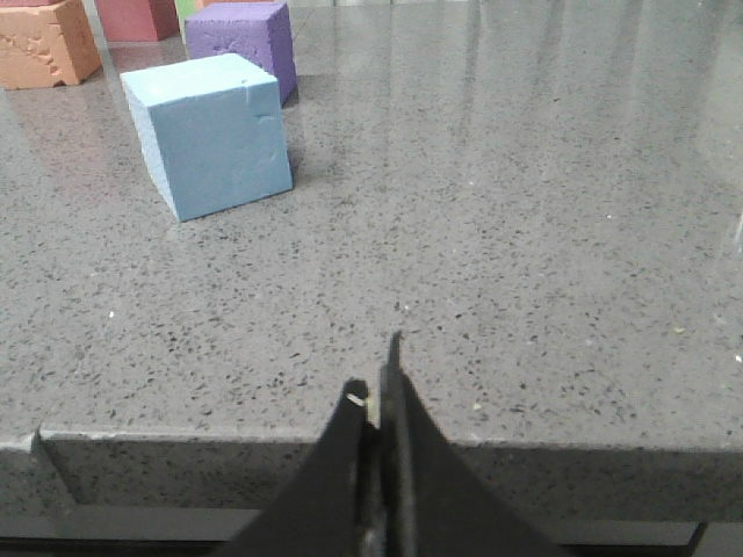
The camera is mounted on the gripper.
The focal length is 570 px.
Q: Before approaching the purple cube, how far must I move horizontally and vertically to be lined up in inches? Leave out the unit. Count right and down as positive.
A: (-3.2, -3.3)
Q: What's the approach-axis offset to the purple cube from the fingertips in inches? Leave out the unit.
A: 12.3
